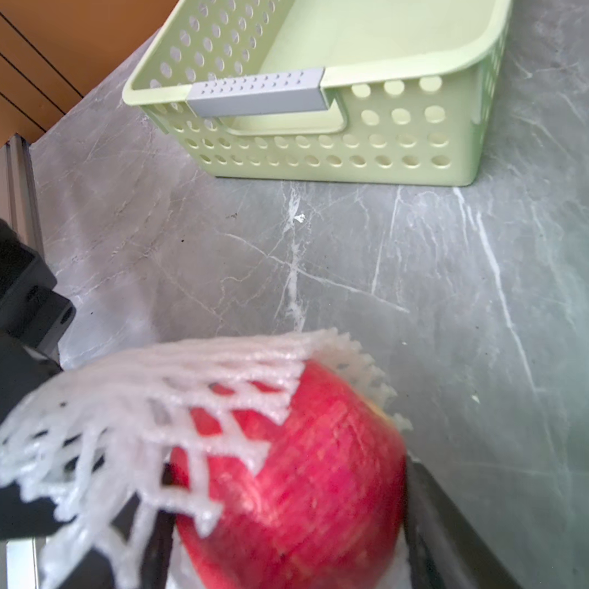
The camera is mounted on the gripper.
Q1. Sideways, where's the red apple compared to the fingertips?
A1. left by 1 millimeter

Q2. Looking through the wrist camera, do I go up or down to face the red apple head-on?
A2. up

